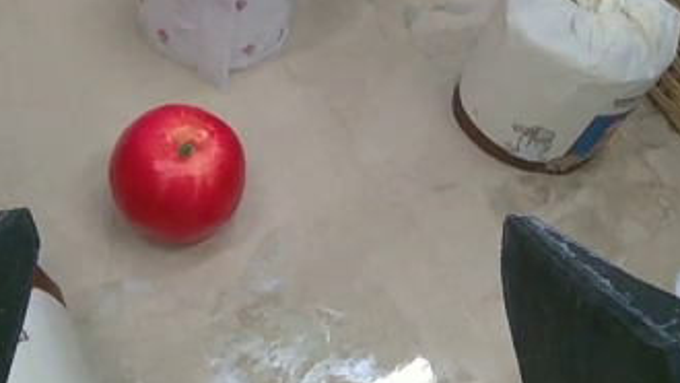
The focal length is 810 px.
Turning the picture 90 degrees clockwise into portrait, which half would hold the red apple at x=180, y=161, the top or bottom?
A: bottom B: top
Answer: B
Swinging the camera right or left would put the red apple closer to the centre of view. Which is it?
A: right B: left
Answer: B
